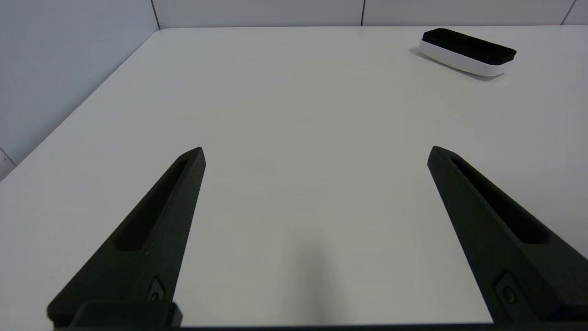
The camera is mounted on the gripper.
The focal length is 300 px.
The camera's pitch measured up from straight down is 49 deg.
